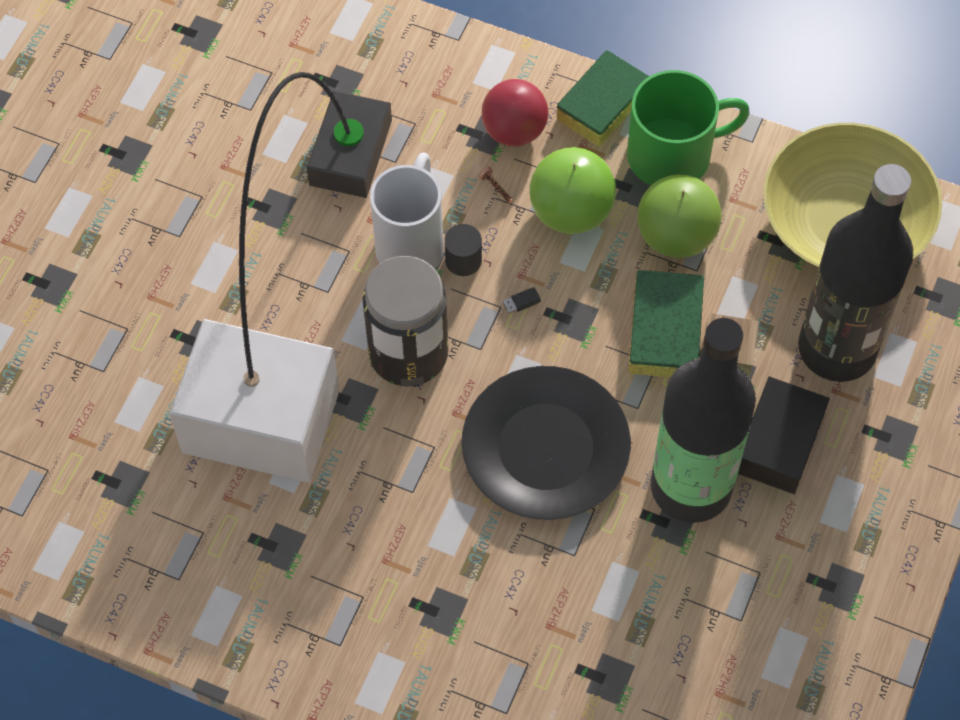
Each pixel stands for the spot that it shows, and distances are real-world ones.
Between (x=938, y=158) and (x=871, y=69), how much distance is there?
0.171 metres

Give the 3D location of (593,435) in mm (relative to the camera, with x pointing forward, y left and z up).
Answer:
(1932, -106, -70)

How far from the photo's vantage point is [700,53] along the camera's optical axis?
117.54 inches

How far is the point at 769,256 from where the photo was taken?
2023 millimetres

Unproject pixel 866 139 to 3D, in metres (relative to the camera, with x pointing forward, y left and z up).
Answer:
(2.045, -0.381, 0.217)

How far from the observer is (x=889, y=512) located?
6.237ft

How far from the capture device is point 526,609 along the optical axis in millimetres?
1860

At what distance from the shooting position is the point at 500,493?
74.69 inches

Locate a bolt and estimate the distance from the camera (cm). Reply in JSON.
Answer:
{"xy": [488, 176], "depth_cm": 205.4}

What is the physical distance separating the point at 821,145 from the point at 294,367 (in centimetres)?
57.7

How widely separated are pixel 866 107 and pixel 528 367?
1.169 meters

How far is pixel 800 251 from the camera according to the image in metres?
1.997

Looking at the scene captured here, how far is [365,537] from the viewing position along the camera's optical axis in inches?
74.50

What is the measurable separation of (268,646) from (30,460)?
293mm

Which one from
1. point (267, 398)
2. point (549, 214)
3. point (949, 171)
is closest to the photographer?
point (267, 398)

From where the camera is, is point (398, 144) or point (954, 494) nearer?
point (954, 494)

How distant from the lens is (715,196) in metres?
1.987

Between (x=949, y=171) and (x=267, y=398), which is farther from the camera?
(x=949, y=171)

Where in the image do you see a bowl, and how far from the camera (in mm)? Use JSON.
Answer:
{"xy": [841, 184], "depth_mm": 2054}
